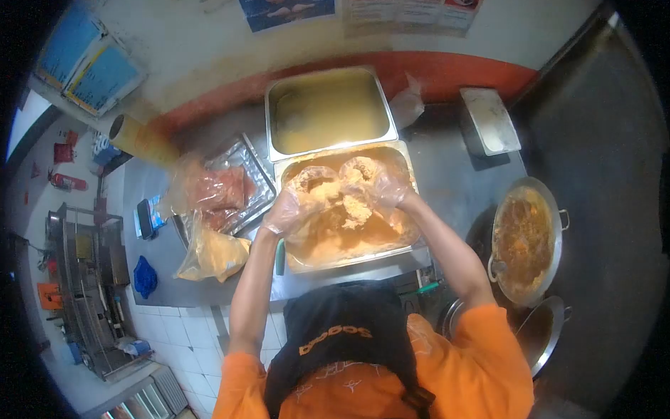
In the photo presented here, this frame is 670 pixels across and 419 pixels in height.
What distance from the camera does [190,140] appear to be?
0.61m

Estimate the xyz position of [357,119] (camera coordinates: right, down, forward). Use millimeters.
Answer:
(64, -264, 605)

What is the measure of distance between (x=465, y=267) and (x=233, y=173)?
2.104 feet

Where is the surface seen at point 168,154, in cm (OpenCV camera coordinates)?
(-59.9, -19.0, 60.3)

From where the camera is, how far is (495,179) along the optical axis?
0.82 m

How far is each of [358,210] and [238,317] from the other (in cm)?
30.6

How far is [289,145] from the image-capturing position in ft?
2.07

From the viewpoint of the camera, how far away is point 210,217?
59.4 cm

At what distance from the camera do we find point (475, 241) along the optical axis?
79.8 cm

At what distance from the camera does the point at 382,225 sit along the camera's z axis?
0.59 m

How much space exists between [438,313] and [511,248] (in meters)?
0.39

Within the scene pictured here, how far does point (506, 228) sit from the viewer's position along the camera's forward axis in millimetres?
587

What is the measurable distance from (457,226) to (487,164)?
0.35 m

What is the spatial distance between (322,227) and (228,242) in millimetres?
258

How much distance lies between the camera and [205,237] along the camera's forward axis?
1.662 ft

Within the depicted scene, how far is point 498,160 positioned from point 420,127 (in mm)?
448

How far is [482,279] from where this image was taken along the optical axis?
323 millimetres

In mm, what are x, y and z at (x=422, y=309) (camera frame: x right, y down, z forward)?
(337, 394, 746)
